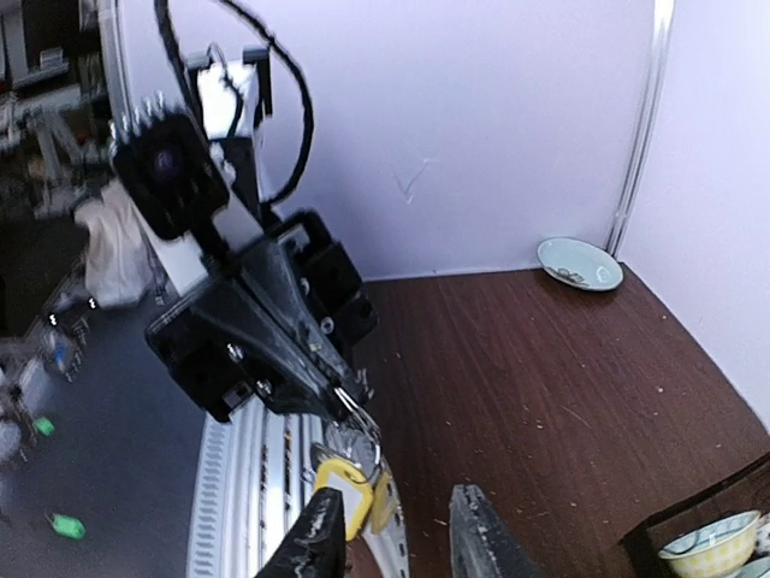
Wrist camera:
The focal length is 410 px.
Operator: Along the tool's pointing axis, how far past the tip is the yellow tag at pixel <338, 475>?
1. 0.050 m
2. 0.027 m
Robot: 2
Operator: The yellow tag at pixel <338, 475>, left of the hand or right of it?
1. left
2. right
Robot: 1
